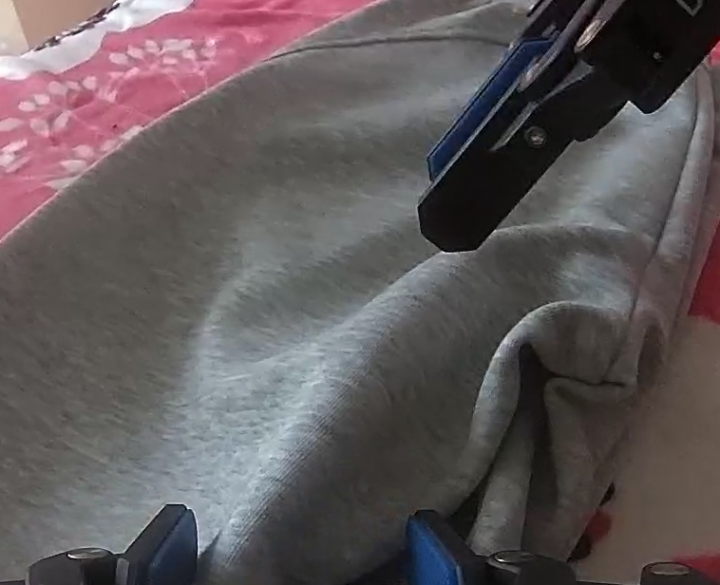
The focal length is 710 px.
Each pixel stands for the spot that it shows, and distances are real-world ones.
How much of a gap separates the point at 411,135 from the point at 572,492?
0.611 ft

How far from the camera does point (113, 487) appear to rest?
0.20 m

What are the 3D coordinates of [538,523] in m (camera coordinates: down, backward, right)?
(0.056, -0.166, 0.045)

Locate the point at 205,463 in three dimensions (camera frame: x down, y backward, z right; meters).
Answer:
(0.049, -0.199, -0.045)

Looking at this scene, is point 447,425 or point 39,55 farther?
point 39,55

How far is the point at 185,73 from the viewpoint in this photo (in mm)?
423

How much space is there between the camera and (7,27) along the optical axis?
1.38 meters

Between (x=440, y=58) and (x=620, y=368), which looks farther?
(x=440, y=58)

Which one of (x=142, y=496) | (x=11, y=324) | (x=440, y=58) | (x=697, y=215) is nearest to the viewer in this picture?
(x=142, y=496)

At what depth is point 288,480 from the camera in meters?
0.15

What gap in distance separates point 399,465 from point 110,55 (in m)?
0.40

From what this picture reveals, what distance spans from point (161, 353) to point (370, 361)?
0.09 m

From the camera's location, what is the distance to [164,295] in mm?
248

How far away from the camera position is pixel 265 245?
262 mm

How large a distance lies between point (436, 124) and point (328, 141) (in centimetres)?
4.9

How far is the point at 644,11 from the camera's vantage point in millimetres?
115

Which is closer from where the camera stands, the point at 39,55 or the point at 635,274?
the point at 635,274

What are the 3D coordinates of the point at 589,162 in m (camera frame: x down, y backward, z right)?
(-0.057, -0.298, 0.100)

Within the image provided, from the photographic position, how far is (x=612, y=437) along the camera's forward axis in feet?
0.61

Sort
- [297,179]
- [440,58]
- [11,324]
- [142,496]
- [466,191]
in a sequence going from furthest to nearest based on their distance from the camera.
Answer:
[440,58] → [297,179] → [11,324] → [142,496] → [466,191]

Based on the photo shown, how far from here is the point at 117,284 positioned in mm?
247

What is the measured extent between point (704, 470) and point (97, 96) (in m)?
0.39
